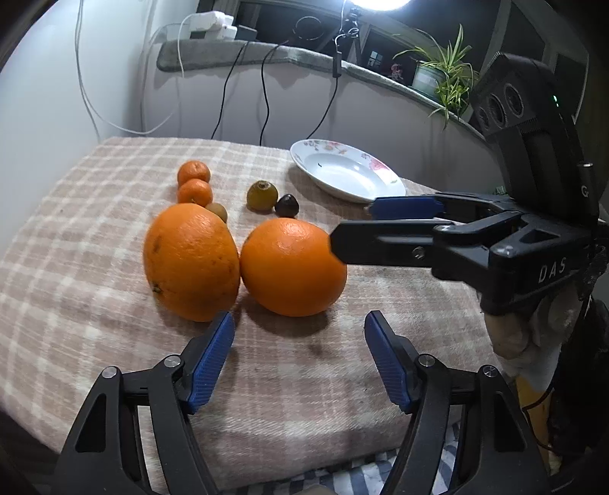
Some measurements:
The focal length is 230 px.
| range the surface at (453, 197) to the yellow-green fruit at (262, 195) | 17.9 centimeters |
| the yellow-green fruit at (262, 195) z-depth | 23.5 centimeters |
| range the surface at (120, 304) to the surface at (227, 91) | 50.6 centimeters |
| farther object (the surface at (227, 91) | the surface at (414, 257)) | The surface at (227, 91) |
| depth of the surface at (453, 197) | 13.5 centimeters |
| 3D distance between the surface at (414, 257) and the surface at (410, 66) | 139.3 centimeters |
